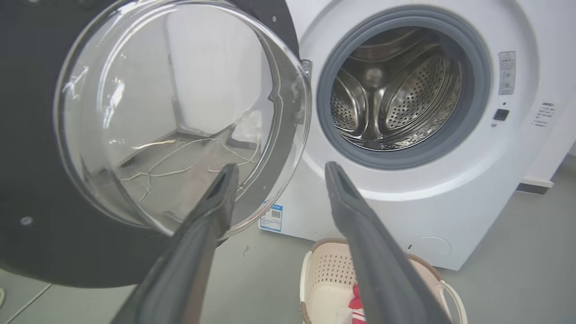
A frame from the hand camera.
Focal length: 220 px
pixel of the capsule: No capsule visible.
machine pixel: column 450, row 202
